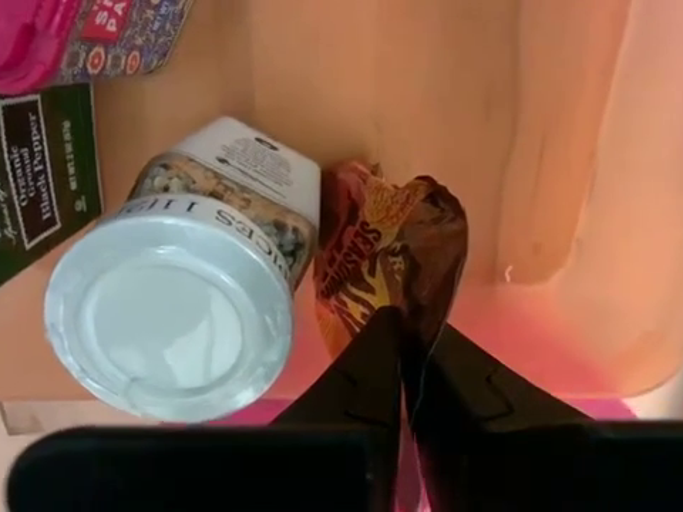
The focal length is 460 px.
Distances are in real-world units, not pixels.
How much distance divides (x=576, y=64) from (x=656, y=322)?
0.132 metres

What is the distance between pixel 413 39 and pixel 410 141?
0.122ft

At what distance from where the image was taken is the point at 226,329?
0.089 metres

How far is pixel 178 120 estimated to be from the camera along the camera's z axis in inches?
6.95

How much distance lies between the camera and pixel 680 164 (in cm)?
18.7

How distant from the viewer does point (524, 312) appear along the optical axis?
0.210 m

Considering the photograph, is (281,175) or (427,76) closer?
(281,175)

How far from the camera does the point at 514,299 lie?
0.210m

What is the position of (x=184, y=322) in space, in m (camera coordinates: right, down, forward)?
(-0.029, 0.012, 0.088)

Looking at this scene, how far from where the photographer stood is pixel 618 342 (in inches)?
8.71

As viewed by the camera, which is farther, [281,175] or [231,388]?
[281,175]

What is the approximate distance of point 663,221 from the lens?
0.647 feet

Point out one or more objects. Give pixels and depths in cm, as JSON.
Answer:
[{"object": "dark green box", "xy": [3, 177], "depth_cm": 12.6}, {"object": "white-lidded jar", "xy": [185, 278], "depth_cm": 8.5}]

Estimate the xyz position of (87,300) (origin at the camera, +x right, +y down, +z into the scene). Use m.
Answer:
(-0.046, 0.008, 0.086)

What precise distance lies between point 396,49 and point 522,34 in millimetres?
48

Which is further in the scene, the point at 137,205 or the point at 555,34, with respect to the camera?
the point at 555,34

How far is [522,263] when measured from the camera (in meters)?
0.204

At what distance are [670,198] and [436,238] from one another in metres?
0.157
